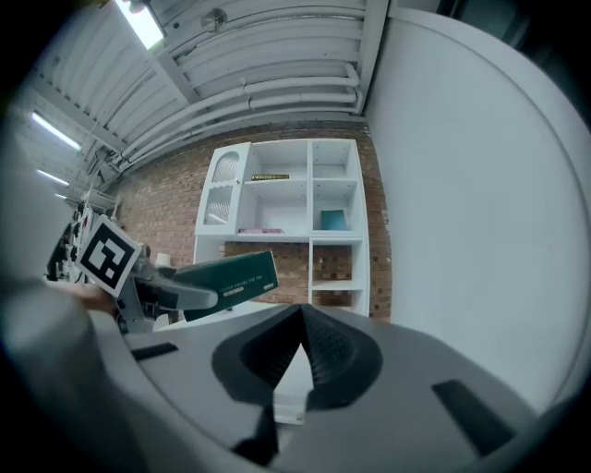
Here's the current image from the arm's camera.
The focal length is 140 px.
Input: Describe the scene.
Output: A wide fisheye view shows a white shelving unit with a few items on it, standing against a wall in an indoor space with pipes and lights on the ceiling. A gripper fills the bottom of the view, and another gripper with a square marker on the left holds a dark green box. A large plain white panel or wall is on the right.
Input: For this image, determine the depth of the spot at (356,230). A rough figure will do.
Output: About 780mm.
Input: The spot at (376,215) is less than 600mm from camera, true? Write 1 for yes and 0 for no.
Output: 0
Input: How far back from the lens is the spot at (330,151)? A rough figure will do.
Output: Its depth is about 904mm.
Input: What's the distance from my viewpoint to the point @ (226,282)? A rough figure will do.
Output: Somewhere near 186mm.
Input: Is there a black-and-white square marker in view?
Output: Yes, there is a black-and-white square marker on the left.
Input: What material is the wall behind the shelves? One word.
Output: Brick
